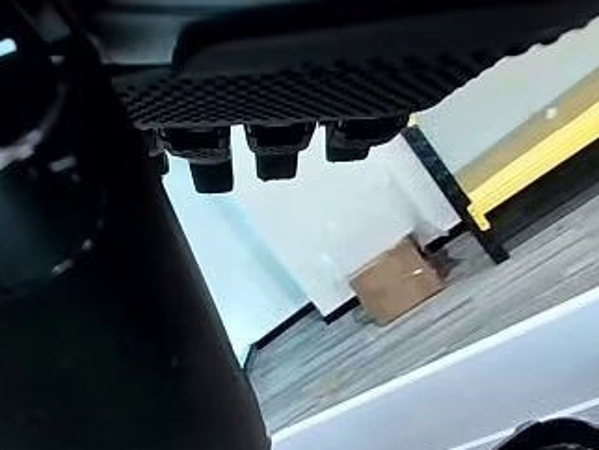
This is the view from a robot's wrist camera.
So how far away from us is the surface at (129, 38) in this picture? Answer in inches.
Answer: 2.2 inches
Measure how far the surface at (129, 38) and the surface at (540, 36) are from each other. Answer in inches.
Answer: 1.6 inches
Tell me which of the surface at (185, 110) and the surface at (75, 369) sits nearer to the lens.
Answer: the surface at (75, 369)
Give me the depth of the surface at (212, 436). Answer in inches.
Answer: 2.4 inches
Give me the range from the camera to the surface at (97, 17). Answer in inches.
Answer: 2.1 inches
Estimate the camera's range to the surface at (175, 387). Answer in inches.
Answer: 2.2 inches
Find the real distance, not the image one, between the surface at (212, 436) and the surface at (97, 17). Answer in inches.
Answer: 1.7 inches
